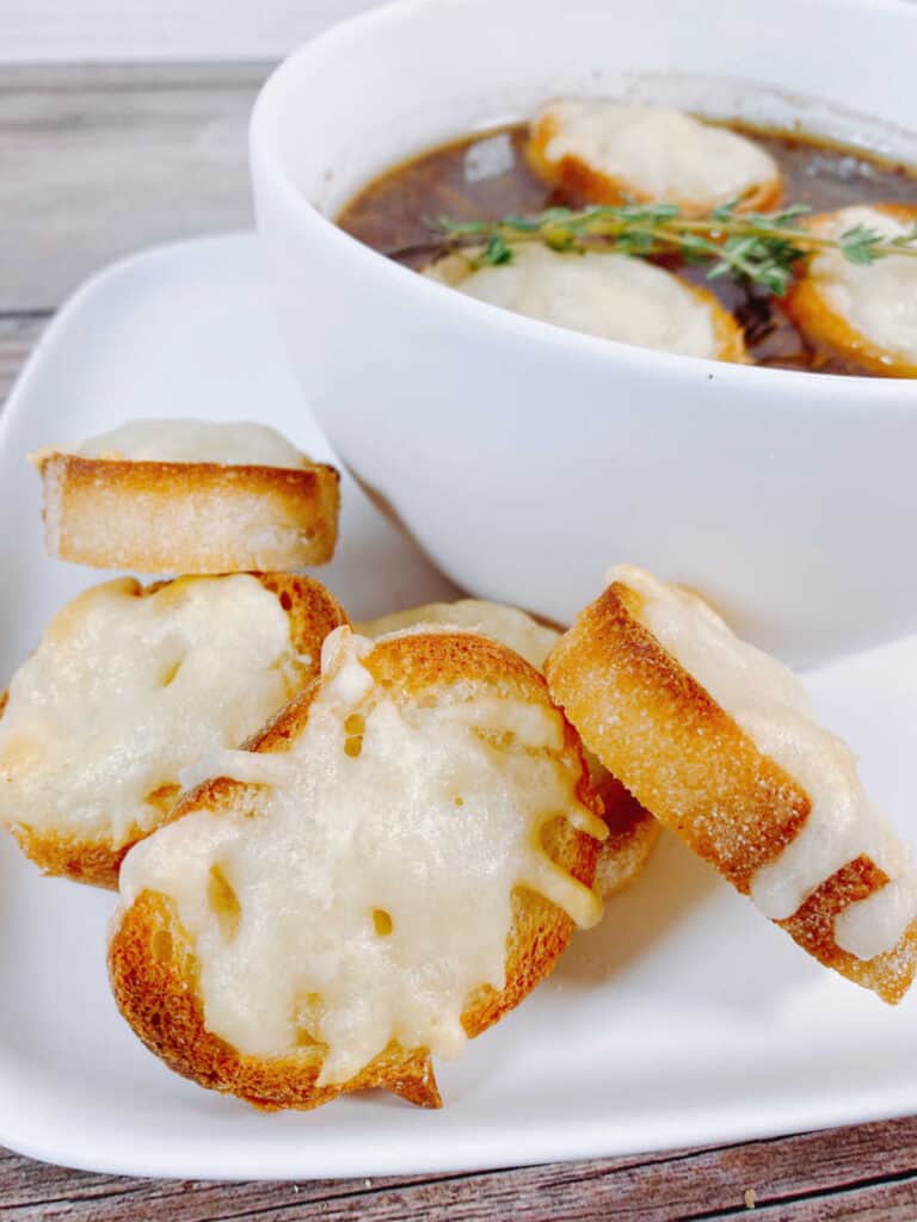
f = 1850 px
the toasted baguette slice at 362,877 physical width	5 cm
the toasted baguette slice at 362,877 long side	7 cm
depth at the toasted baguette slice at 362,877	24 cm
